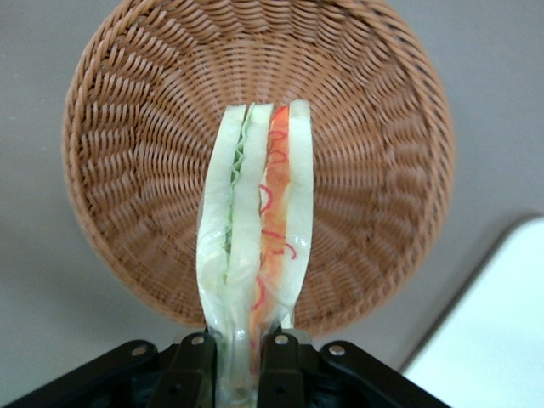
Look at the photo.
Checking: how far is the spot at column 528, row 100 from my camera right now? Use metres. -> That's 0.265 m.
How far would I have to move to get from the sandwich at column 256, row 239 to the basket at column 128, row 170 in a straight line? Use metres. -> Straight line: 0.194 m.
Which sits further from the lens, the spot at column 408, row 157 or the basket at column 128, row 170? -> My answer is the basket at column 128, row 170.
What's the z-distance of the sandwich at column 256, row 239 from the camera? Use metres. -> It's roughly 0.148 m from the lens.
What's the distance from my viewpoint to the spot at column 224, row 52? Use metres. -> Roughly 0.259 m from the viewpoint.
Is the spot at column 241, row 101 set back farther from the camera than the spot at column 277, row 172? -> Yes
distance the spot at column 277, row 172 and the spot at column 224, row 52
Use metres. -> It's about 0.149 m.
